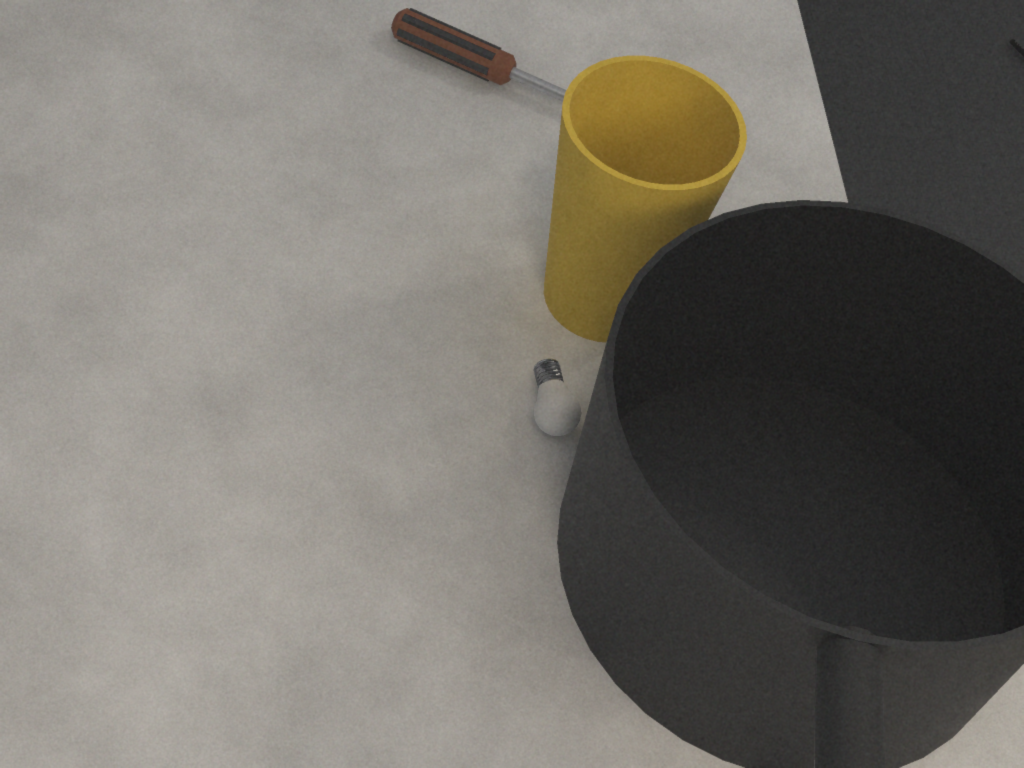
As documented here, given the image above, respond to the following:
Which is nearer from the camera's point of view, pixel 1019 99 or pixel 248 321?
pixel 248 321

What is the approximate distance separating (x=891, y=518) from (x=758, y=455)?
63mm

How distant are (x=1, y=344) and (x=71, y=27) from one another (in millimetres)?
199

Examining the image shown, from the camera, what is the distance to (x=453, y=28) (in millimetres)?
834

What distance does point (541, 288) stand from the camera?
2.500 feet

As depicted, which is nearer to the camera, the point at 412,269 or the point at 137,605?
the point at 137,605

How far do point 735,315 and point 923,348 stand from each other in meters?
0.081

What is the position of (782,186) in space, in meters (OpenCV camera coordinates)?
(0.136, -0.099, 0.826)

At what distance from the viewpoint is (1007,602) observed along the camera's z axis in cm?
68.9

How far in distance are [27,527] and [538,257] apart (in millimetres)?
265

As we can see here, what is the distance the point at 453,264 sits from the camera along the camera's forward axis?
76.3 cm

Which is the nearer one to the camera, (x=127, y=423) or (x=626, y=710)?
(x=626, y=710)

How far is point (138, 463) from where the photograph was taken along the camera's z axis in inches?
26.51

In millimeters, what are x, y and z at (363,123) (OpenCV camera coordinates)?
(-73, -128, 808)

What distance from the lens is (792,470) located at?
0.716m

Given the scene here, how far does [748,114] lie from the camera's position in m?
0.854

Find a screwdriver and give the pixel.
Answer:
(464,51)

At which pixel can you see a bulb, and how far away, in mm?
[554, 400], 700 mm

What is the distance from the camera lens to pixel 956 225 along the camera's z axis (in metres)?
0.828
